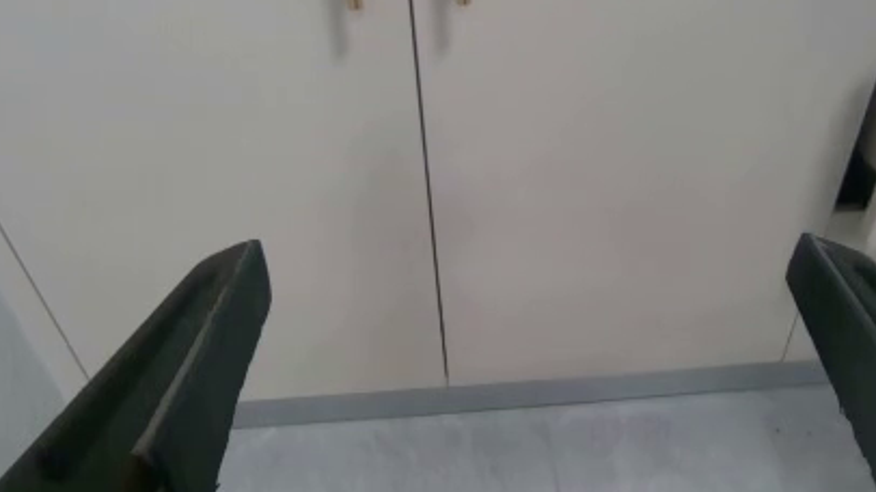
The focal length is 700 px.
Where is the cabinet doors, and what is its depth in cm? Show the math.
Location: (657, 134)
Endpoints: (428, 139), (853, 139)
Span in the image = 853 - 428 = 425 px
True span ~ 40.9 cm
Depth = focal length * true span / span in the image = 700 * 40.9 / 425 = 67.4 cm
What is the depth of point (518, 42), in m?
0.579
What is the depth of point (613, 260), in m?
0.745
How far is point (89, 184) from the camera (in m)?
0.621
